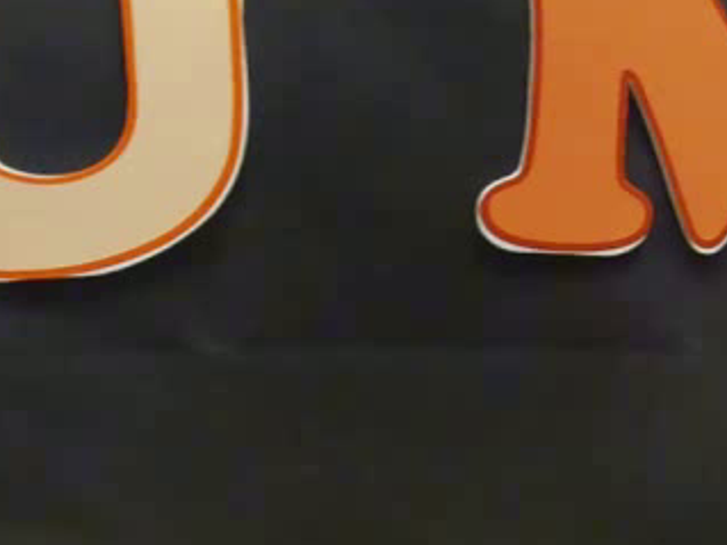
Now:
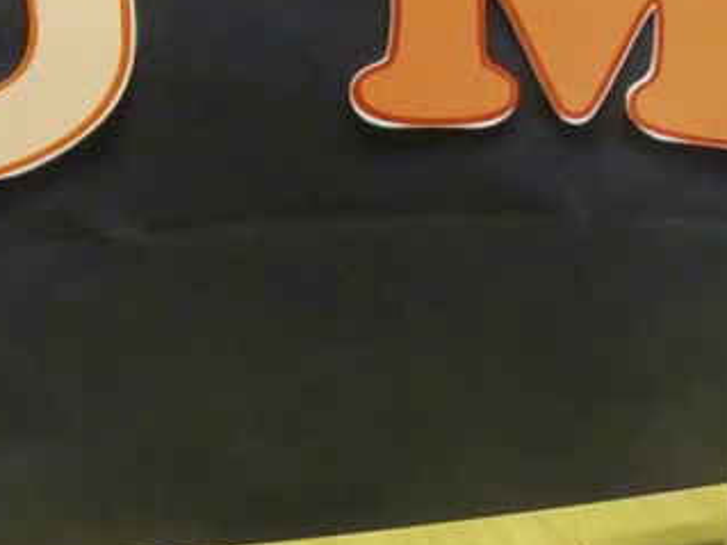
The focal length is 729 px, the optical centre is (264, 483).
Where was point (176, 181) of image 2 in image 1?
[281, 292]
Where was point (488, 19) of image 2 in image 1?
[628, 130]
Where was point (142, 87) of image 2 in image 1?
[250, 183]
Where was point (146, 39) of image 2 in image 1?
[258, 127]
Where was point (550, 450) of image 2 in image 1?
out of view
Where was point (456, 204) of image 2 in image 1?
[576, 333]
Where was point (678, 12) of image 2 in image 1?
out of view
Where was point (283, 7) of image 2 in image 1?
[411, 104]
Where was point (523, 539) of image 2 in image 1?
out of view
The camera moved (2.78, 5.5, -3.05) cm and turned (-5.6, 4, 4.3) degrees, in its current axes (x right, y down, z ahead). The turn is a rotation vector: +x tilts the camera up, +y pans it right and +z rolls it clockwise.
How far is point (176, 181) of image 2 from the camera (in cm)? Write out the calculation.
Same point in image 1: (281, 292)
Lens distortion: too large to triangulate
Estimated depth ≈ 44.7 cm
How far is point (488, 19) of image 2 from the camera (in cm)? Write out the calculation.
Same point in image 1: (628, 130)
Lens distortion: too large to triangulate
Estimated depth ≈ 38.2 cm
